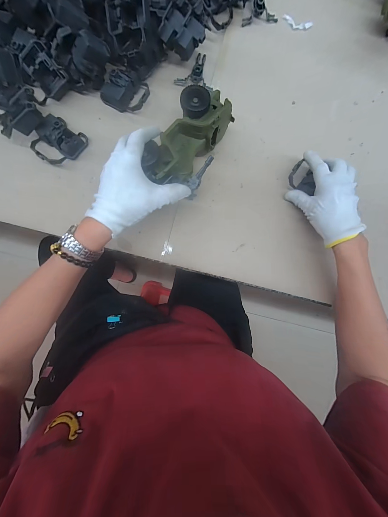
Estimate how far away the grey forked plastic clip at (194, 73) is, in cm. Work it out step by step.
Edges: (199, 52), (199, 85)
True size ≈ 6.1 cm
Apparent size = 85 - 52 = 33 px
Focal length ≈ 210 px
Distance = focal length × true size / apparent size = 210 × 6.1 / 33 = 38.8 cm
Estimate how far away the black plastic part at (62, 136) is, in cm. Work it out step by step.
Edges: (35, 128), (77, 157)
True size ≈ 8.6 cm
Apparent size = √((77 - 35)² + (157 - 128)²) = 51 px
Distance = focal length × true size / apparent size = 210 × 8.6 / 51 = 35.4 cm
